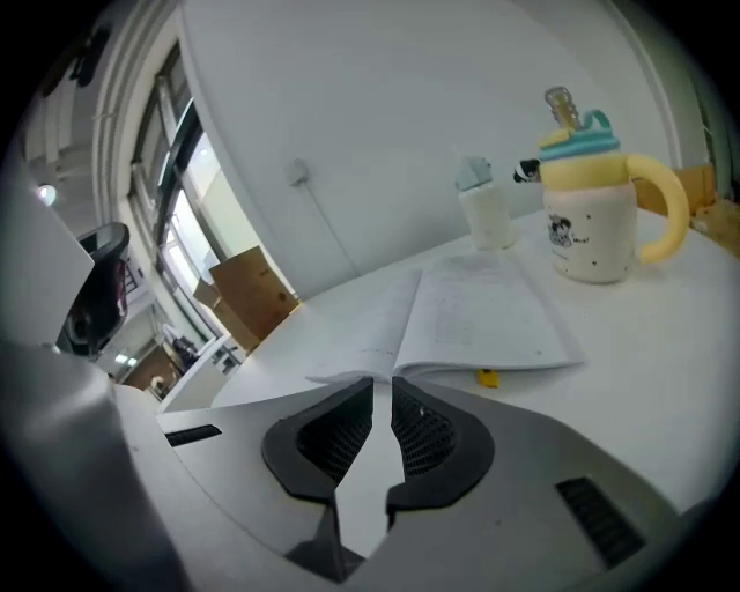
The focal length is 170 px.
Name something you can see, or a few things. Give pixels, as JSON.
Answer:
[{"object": "notebook", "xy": [463, 318]}]

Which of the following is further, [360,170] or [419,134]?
[360,170]

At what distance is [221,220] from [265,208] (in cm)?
105.8

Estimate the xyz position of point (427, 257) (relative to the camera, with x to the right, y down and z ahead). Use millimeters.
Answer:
(150, -106, 489)

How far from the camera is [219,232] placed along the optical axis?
4.231ft

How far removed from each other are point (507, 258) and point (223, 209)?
6.280ft

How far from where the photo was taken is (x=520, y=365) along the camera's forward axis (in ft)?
0.356

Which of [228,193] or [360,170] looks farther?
[228,193]

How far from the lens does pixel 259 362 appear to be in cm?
45.9

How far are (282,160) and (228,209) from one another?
1050mm

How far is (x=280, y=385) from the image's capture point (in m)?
0.300

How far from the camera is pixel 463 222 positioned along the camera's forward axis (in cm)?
55.2

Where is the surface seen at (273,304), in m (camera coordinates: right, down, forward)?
(-0.547, 0.059, 0.858)

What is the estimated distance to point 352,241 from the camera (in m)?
0.691

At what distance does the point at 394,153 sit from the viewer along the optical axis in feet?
1.620

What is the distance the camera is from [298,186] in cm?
62.2

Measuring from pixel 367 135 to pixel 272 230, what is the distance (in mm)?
586
